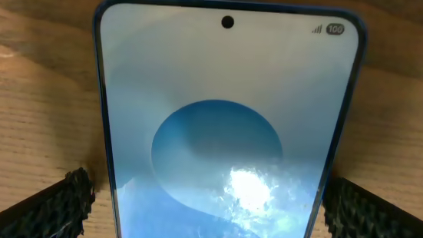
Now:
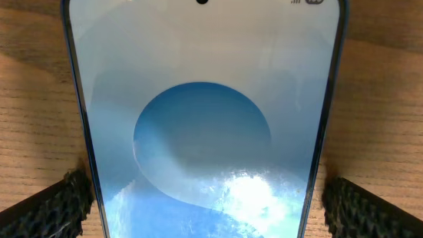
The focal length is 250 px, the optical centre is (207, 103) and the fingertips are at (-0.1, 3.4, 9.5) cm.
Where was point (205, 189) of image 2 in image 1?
[215, 198]
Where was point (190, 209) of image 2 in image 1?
[199, 216]
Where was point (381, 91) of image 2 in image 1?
[391, 117]
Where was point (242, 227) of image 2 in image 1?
[249, 236]
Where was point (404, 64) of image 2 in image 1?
[416, 92]
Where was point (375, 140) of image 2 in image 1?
[381, 162]
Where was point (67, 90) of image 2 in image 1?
[91, 98]
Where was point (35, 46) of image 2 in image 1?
[64, 55]
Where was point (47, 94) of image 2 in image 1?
[71, 100]
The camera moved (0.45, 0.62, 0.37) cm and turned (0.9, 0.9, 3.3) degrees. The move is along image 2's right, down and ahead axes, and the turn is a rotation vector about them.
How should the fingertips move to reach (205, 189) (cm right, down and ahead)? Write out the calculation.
Same point in image 1: (215, 198)
Lens distortion: small
With the camera's turn undone = (215, 198) rotated by (-0.9, -0.9, -3.3) degrees = (217, 202)
Parallax in y = 202 - 189 = 13 px
Pixels from centre = 202 - 103 = 99 px
Depth = (focal length × move down - pixels from centre × move ahead) / parallax = (250 × 0.62 - 99 × 0.37) / 13 = (155 - 36.63) / 13 = 118.37 / 13 = 9.1 cm
Right of the camera = (x - centre x) × depth / focal length = (205 - 207) × 9.1 / 250 = -0.1 cm
Down from the camera = (y - centre y) × depth / focal length = (189 - 103) × 9.1 / 250 = 3.1 cm
From the fingertips = (right, down, depth) - fingertips = (-0.1, 3.1, 9.1) - (-0.1, 3.4, 9.5) = (0.0, -0.3, -0.4) cm
Is that point where the fingertips would close? yes
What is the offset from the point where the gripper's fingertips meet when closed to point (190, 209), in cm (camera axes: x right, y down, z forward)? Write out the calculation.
Same point in image 1: (199, 216)
Lens distortion: small
With the camera's turn undone = (199, 216) rotated by (-0.9, -0.9, -3.3) degrees = (202, 221)
Parallax in x = 202 - 190 = 12 px
Pixels from centre = 202 - 207 = -5 px
Depth = (focal length × move right - pixels from centre × move ahead) / parallax = (250 × 0.45 - (-5) × 0.37) / 12 = (112.5 - (-1.85)) / 12 = 114.35 / 12 = 9.5 cm
Right of the camera = (x - centre x) × depth / focal length = (190 - 207) × 9.5 / 250 = -0.6 cm
Down from the camera = (y - centre y) × depth / focal length = (209 - 103) × 9.5 / 250 = 4.0 cm
From the fingertips = (right, down, depth) - fingertips = (-0.6, 4.0, 9.5) - (-0.1, 3.4, 9.5) = (-0.5, 0.6, 0.0) cm
Is that point where the fingertips would close? yes
